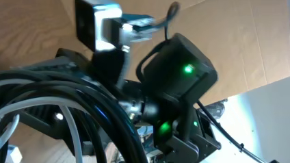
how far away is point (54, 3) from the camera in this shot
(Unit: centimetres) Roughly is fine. ~79 cm
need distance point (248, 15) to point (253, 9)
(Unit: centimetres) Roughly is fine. ~3 cm
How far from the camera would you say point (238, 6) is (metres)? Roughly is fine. ~0.82 m
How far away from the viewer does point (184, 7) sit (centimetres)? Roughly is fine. ~84 cm
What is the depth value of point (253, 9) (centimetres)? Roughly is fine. ~82 cm
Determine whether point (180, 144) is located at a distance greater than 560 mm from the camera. no
